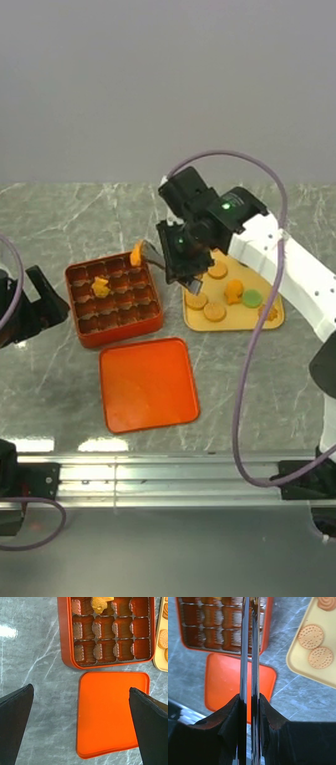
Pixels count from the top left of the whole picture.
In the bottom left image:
1. Is the fingertip distance to the flat orange-red lid near (111,714) shorter than 20 in? Return a boolean.
True
2. Tell me which way, left or right, the TCP should go for the orange-red gridded box near (63,617). Answer in a sentence.
For the orange-red gridded box near (63,617), it's left.
3. Along the direction of approach, how far does the orange-red gridded box near (63,617) lie ahead of the tips? In inches, please. Roughly is fine. Tell me briefly.
7 in or so.
